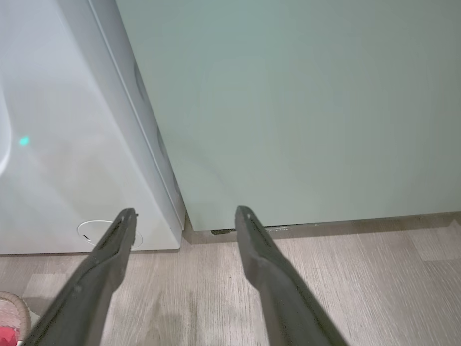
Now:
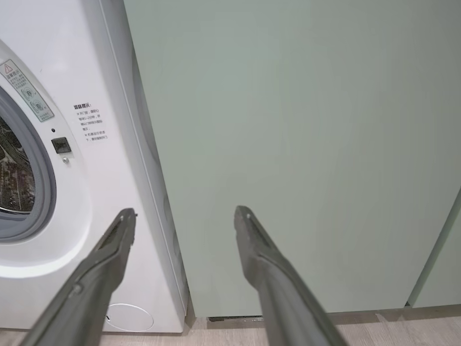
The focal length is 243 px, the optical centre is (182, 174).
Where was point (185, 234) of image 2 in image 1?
[166, 110]
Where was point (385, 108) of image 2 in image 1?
out of view
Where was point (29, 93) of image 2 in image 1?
out of view
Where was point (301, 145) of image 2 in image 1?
out of view
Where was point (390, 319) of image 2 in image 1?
[440, 225]
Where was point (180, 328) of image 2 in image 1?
[177, 245]
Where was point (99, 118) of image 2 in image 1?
out of view
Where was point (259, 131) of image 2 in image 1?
out of view
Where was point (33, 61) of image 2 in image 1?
out of view
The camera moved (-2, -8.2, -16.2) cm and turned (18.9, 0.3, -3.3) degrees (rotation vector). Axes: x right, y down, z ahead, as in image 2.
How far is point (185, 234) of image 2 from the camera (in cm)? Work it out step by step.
Match in image 1: (166, 110)
Lens distortion: small
Corrected for the turn = (166, 110) rotated by (-18.9, -0.3, 3.3) degrees = (167, 191)
Shift in y = 191 - 234 = -43 px
Pixels from centre = 191 - 174 = 17 px
Depth = (focal length · move down - pixels from centre · move ahead) / shift = (243 · (-8.2) - 17 · (-16.2)) / (-43) = (-1992.6 - (-275.4)) / (-43) = -1717.2 / (-43) = 39.9 cm
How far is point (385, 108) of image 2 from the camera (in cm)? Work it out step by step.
Match in image 1: out of view, so can't triangulate
Depth ≈ 27.7 cm
